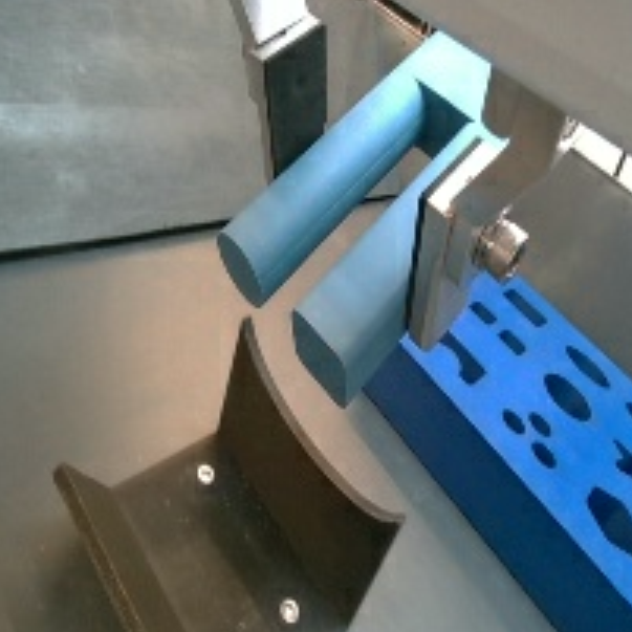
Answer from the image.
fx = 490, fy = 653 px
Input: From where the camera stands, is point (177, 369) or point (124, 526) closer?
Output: point (124, 526)
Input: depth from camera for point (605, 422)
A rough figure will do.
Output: 39 cm
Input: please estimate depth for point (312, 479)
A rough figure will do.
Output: 26 cm
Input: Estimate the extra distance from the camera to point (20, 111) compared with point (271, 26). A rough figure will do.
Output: 23 cm
